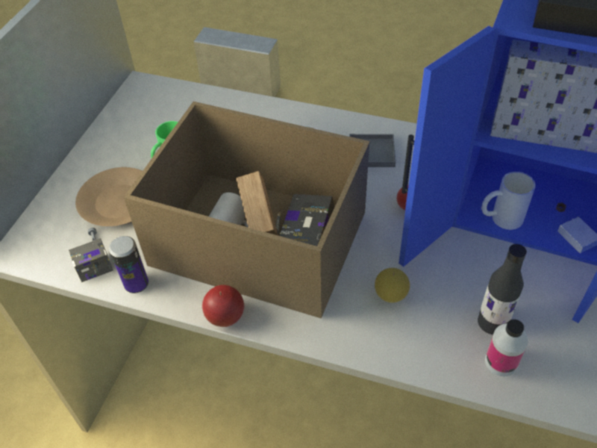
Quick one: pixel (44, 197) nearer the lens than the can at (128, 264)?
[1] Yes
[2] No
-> 2
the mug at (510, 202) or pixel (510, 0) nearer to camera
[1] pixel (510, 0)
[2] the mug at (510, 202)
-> 1
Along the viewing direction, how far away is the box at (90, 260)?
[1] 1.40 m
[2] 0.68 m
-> 1
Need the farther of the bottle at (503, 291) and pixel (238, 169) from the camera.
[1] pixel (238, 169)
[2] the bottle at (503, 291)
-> 1
